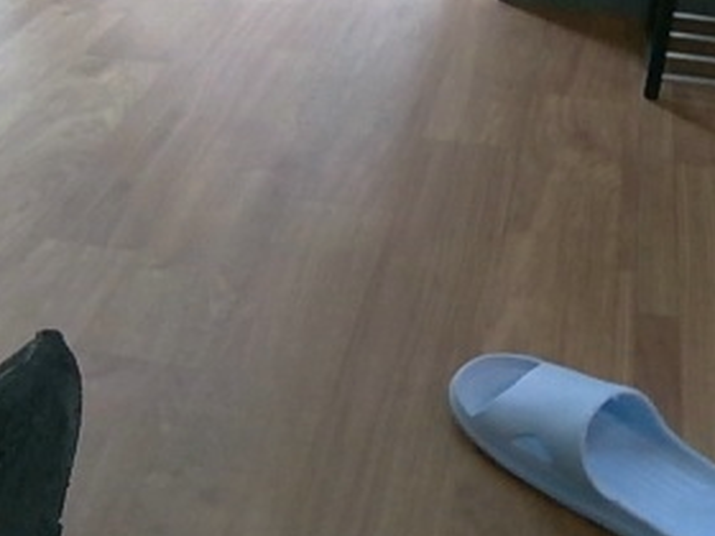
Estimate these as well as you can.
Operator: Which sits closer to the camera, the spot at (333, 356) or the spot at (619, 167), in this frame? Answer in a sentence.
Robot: For the spot at (333, 356) versus the spot at (619, 167), closer to the camera is the spot at (333, 356).
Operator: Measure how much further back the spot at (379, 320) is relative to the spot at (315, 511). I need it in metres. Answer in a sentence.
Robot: In this image, the spot at (379, 320) is behind the spot at (315, 511) by roughly 0.141 m.
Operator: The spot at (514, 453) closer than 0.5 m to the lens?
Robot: Nope
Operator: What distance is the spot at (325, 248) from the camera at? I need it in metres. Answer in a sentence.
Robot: The spot at (325, 248) appears at a camera distance of 0.919 m.
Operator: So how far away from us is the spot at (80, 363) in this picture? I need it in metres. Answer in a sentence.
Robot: The spot at (80, 363) is at a depth of 0.813 m.
